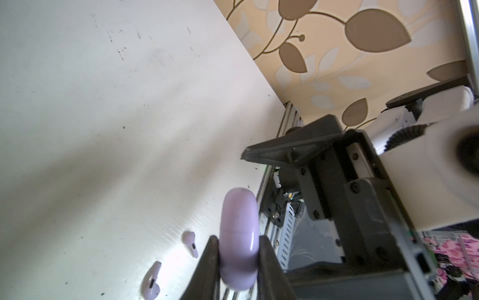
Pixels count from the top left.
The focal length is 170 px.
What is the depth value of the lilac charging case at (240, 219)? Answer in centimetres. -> 8.1 centimeters
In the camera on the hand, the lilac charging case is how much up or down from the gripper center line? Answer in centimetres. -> up 2.3 centimeters
